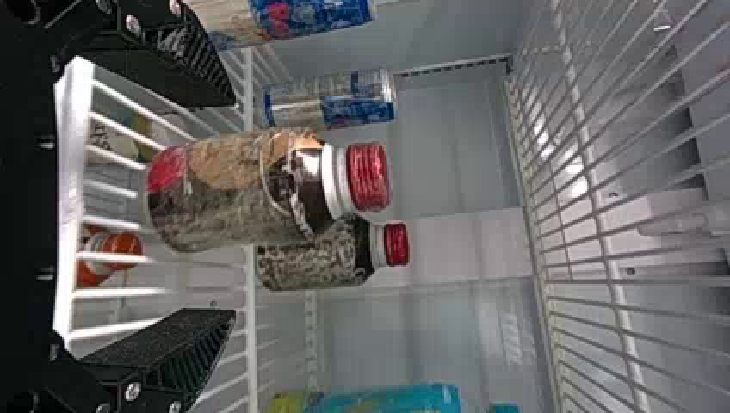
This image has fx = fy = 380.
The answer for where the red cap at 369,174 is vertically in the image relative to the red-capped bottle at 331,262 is up.
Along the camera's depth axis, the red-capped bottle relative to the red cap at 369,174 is farther.
